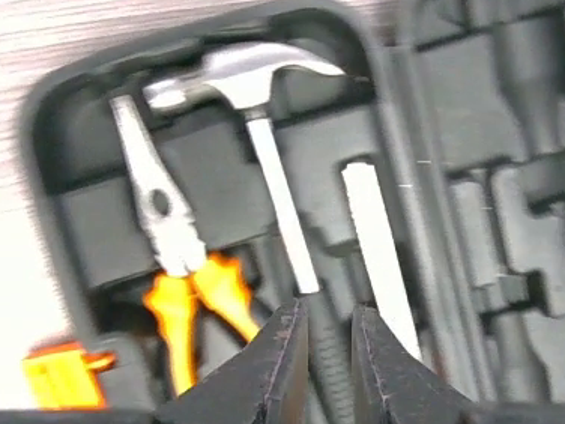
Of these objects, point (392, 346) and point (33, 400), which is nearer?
point (392, 346)

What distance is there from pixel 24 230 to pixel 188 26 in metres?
0.113

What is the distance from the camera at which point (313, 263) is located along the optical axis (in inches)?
10.08

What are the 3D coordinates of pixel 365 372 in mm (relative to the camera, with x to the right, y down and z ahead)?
(14, 27, 97)

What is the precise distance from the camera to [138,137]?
238mm

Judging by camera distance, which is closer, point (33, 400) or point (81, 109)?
point (81, 109)

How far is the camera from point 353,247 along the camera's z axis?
250 mm

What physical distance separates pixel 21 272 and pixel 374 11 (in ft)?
0.624

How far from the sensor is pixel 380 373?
0.094 m

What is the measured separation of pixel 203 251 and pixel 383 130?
0.088m

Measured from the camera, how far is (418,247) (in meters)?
0.243

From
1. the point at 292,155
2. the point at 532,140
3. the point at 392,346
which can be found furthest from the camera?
the point at 532,140

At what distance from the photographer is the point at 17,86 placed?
0.822 feet

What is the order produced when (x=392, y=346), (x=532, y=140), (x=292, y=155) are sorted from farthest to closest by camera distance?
(x=532, y=140)
(x=292, y=155)
(x=392, y=346)

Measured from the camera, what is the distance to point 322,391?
0.263 m

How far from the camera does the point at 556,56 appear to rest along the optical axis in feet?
0.834

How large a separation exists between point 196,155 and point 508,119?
5.40 inches

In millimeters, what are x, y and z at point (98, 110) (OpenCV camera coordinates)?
(-74, -41, 249)

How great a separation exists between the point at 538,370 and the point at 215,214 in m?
0.177

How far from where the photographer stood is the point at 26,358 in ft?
0.853

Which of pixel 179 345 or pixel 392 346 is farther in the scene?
pixel 179 345

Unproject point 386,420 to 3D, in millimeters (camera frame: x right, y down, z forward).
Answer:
(13, 27, 74)

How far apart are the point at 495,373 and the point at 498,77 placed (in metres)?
0.137
